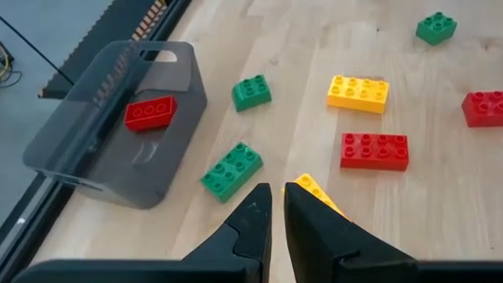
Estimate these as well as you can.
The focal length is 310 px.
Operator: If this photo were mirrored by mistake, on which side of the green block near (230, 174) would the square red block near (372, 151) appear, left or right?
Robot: Left.
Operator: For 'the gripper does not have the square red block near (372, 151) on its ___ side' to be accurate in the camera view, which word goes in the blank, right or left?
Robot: Left.
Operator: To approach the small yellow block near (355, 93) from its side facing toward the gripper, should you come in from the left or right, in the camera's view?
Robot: Left.
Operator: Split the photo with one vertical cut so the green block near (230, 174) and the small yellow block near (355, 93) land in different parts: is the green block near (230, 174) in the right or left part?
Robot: Left.
